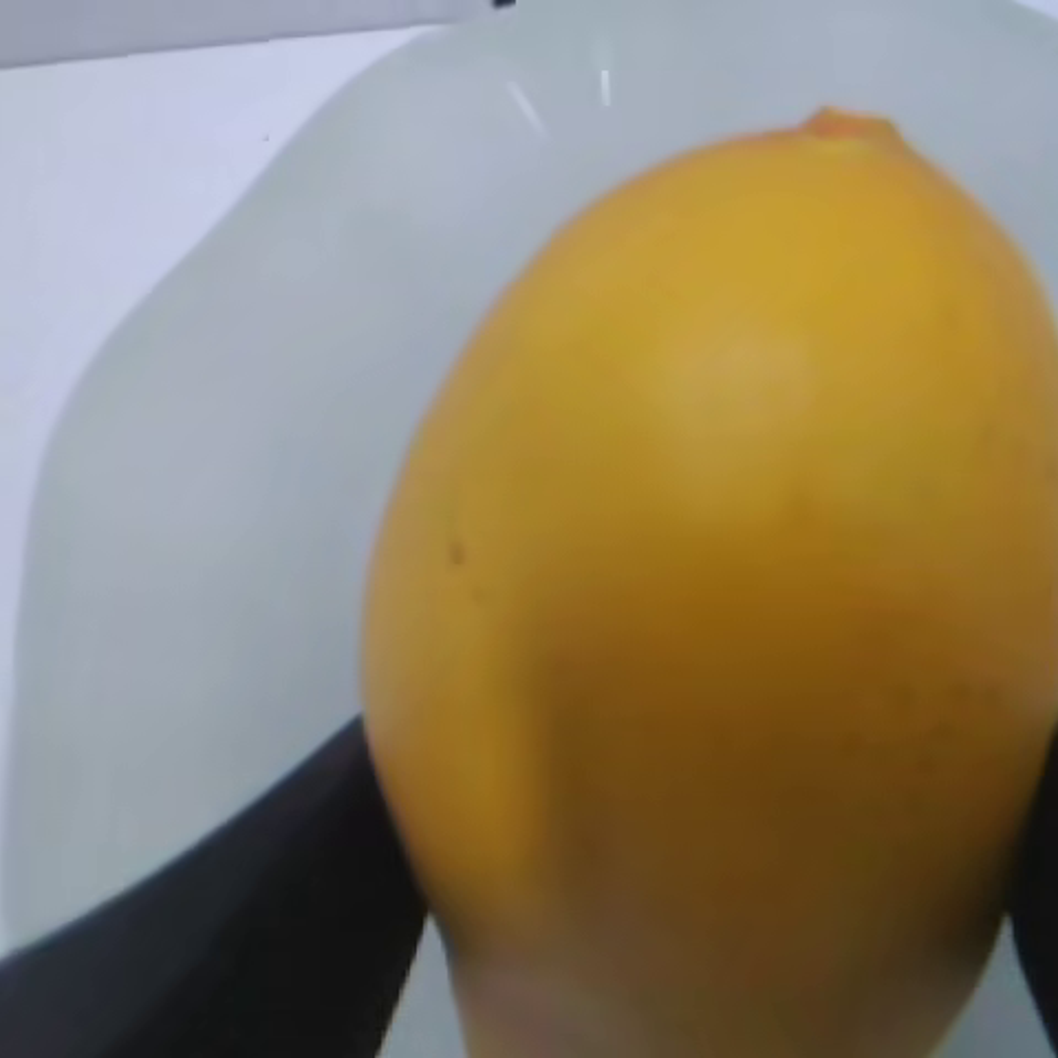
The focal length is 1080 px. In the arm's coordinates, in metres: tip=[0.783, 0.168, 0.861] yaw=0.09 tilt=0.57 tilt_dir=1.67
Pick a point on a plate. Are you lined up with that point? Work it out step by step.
Plate: at (186, 508)
Going straight down, the gripper lands at: (717, 811)
Offset right in the picture ≈ -0.083 m
Offset up in the picture ≈ 0.042 m
Picture right, in the arm's axes = (cos(yaw), sin(yaw)) = (cos(0.09), sin(0.09)) = (0.996, 0.090)
Picture up, in the arm's axes = (-sin(yaw), cos(yaw)) = (-0.090, 0.996)
Move = offset right * picture right + offset up * picture up = -0.083 * (0.996, 0.090) + 0.042 * (-0.090, 0.996) = (-0.086, 0.034) m
Goal = tip + move = (0.783, 0.168) + (-0.086, 0.034) = (0.697, 0.202) m
Length of the move = sqrt((-0.086)^2 + 0.034^2) = 0.092 m
Lined up (within 0.02 m)? 0.092 >= 0.02, so no
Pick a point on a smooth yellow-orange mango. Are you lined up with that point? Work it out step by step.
Smooth yellow-orange mango: at (724, 596)
Going straight down, the gripper lands at: (717, 811)
Offset right in the picture ≈ 0.000 m
Offset up in the picture ≈ 0.019 m
Picture right, in the arm's axes = (cos(yaw), sin(yaw)) = (cos(0.09), sin(0.09)) = (0.996, 0.090)
Picture up, in the arm's axes = (-sin(yaw), cos(yaw)) = (-0.090, 0.996)
Move = offset right * picture right + offset up * picture up = 0.000 * (0.996, 0.090) + 0.019 * (-0.090, 0.996) = (-0.002, 0.019) m
Goal = tip + move = (0.783, 0.168) + (-0.002, 0.019) = (0.781, 0.187) m
Length of the move = sqrt((-0.002)^2 + 0.019^2) = 0.019 m
Lined up (within 0.02 m)? 0.019 < 0.02, so yes
